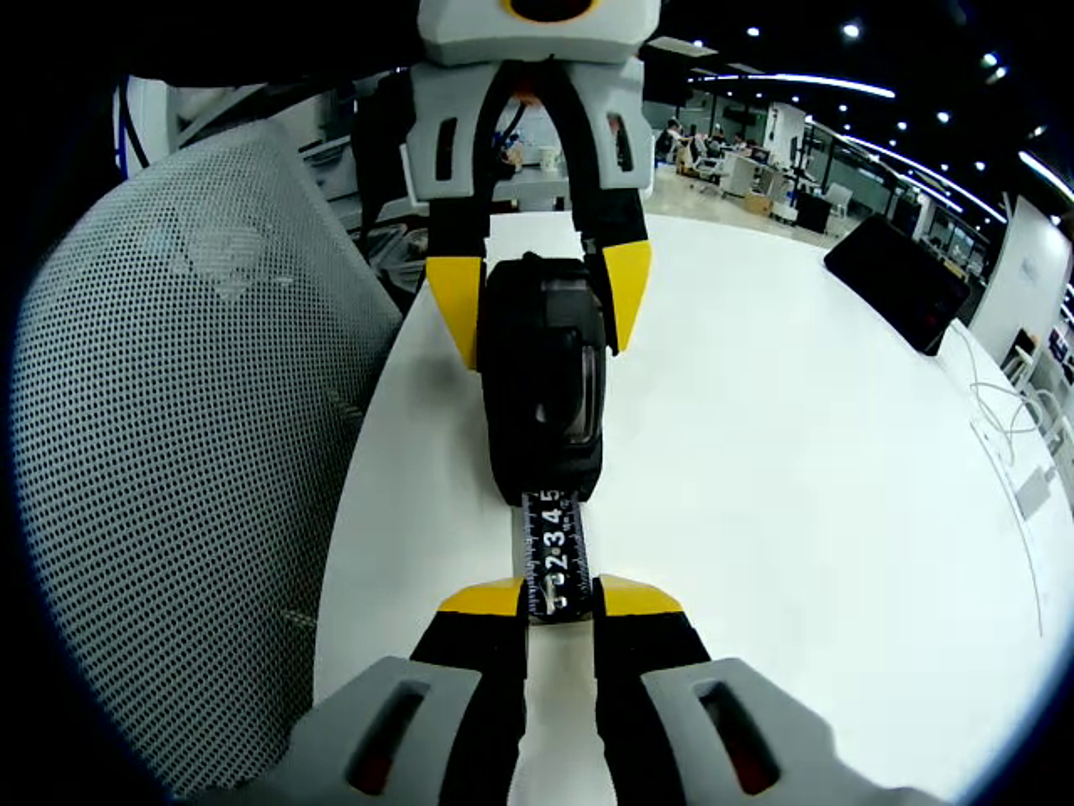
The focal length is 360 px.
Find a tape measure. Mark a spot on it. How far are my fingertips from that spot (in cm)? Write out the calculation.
Where the fingertips would meet: at (561, 575), depth ≈ 12.5 cm
Tape measure: at (557, 570), depth ≈ 12.3 cm
Forward = object depth - fingertip depth = 12.3 - 12.5 = -0.2 cm
Right of the fingertips ≈ -0.1 cm
Down from the fingertips ≈ -0.4 cm
Distance = √(forward² + right² + down²) = √((-0.2)² + (-0.1)² + (-0.4)²) = 0.5 cm
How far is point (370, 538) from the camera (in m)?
0.14
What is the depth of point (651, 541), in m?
0.14
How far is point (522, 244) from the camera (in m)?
0.36
